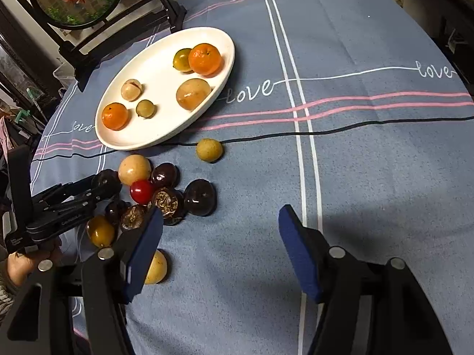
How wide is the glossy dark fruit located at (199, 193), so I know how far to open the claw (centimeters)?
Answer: 3.1cm
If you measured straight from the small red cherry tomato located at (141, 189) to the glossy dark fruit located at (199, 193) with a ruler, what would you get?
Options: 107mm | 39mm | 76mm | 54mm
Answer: 76mm
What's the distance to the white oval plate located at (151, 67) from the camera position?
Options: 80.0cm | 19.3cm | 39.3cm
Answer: 39.3cm
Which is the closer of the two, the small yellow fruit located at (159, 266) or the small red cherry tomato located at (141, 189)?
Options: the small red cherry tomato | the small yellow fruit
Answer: the small yellow fruit
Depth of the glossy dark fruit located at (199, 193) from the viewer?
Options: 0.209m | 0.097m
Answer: 0.209m
